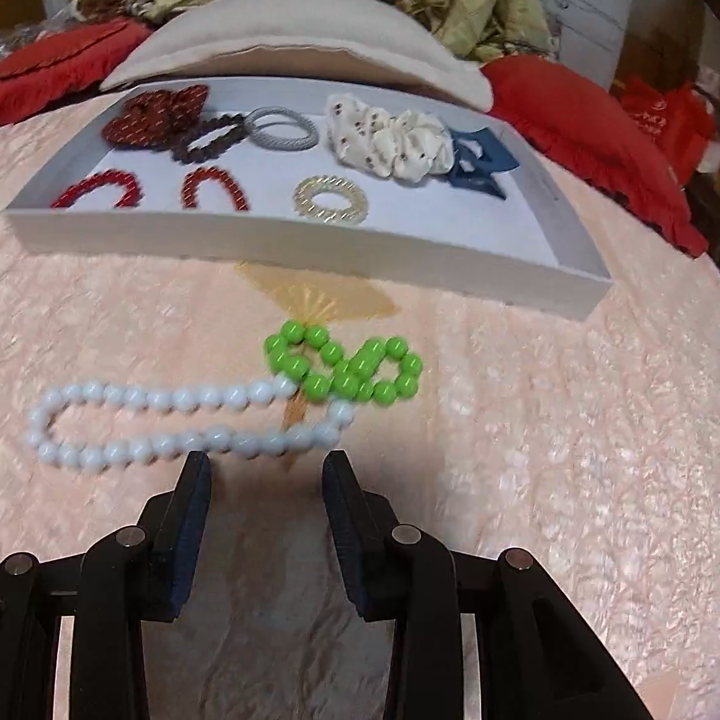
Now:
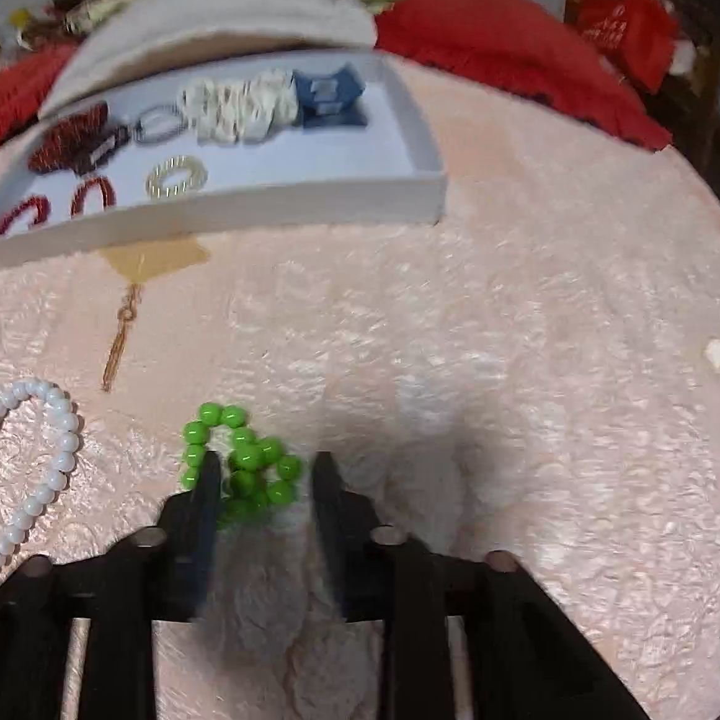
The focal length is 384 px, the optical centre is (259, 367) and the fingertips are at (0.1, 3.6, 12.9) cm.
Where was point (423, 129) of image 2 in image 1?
[578, 226]
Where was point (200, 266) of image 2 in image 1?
[388, 320]
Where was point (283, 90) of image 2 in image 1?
[442, 138]
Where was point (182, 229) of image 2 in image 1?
[354, 267]
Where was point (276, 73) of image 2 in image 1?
[431, 117]
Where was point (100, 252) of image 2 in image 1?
[235, 266]
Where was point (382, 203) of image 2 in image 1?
[553, 293]
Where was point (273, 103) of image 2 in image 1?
[436, 149]
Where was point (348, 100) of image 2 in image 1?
[499, 168]
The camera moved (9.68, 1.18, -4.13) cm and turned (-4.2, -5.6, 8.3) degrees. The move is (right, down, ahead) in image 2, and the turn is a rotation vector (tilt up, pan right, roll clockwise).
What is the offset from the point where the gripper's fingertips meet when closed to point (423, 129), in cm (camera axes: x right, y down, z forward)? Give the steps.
Match in image 1: (578, 226)
Lens distortion: too large to triangulate
Estimated depth ≈ 17.2 cm
Right of the camera ≈ 9.3 cm
Down from the camera ≈ -13.5 cm
From the fingertips = (right, down, depth) − fingertips = (9.3, -13.5, 17.2) − (0.1, 3.6, 12.9) = (9.2, -17.1, 4.3) cm
Would the fingertips close on that exact spot? no
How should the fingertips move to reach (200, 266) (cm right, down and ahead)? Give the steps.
Match in image 1: (388, 320)
Lens distortion: small
Corrected for the turn = (388, 320) rotated by (4.2, 5.6, -8.3) degrees = (423, 267)
Disparity in x = 423 − 200 = 223 px
Pixels from centre = 423 − 259 = 164 px
Depth = (focal length × move right − pixels from centre × move ahead) ÷ disparity = (384 × 9.68 − 164 × (-4.13)) ÷ 223 = (3717.12 − (-677.32)) ÷ 223 = 4394.44 ÷ 223 = 19.7 cm
Right of the camera ≈ -3.2 cm
Down from the camera ≈ -5.4 cm
From the fingertips = (right, down, depth) − fingertips = (-3.2, -5.4, 19.7) − (0.1, 3.6, 12.9) = (-3.3, -9.0, 6.8) cm
Would the fingertips close on that exact spot? no
